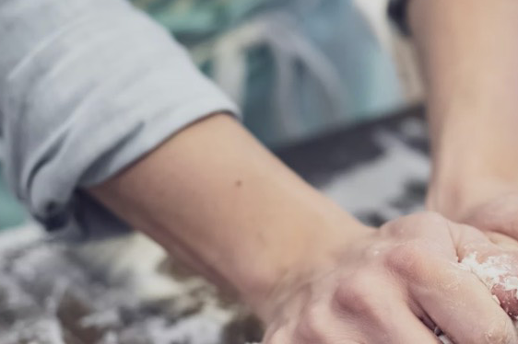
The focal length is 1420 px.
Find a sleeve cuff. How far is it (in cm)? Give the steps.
Location: (98, 116)
Opposite edges: (22, 200), (169, 34)
Span in the image = sqrt((169 - 22)^2 + (200 - 34)^2) = 222 px
Real span ≈ 10.3 cm
Depth = focal length * real span / span in the image = 1420 * 10.3 / 222 = 65.9 cm
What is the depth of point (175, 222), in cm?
68.3
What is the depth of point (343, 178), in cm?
87.3
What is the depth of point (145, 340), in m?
0.733
